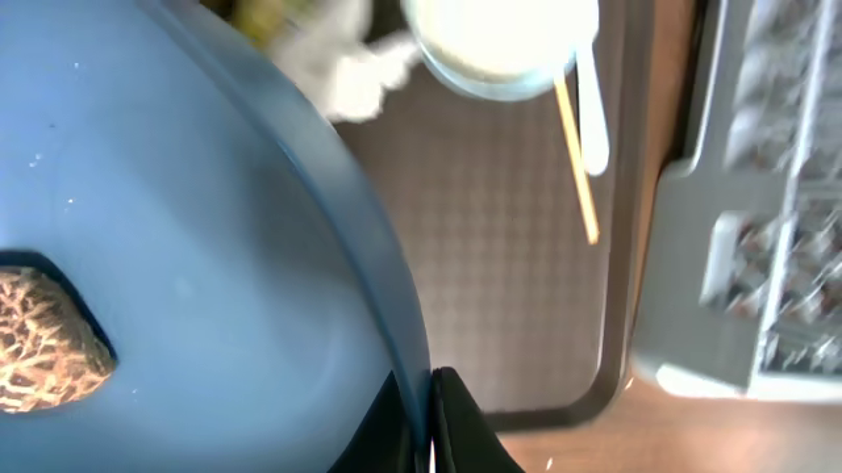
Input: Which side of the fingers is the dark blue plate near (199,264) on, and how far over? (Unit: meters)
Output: left 0.064
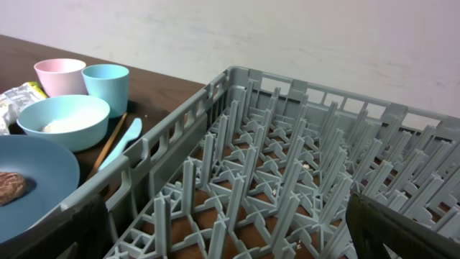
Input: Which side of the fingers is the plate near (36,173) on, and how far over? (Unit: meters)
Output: left 0.247
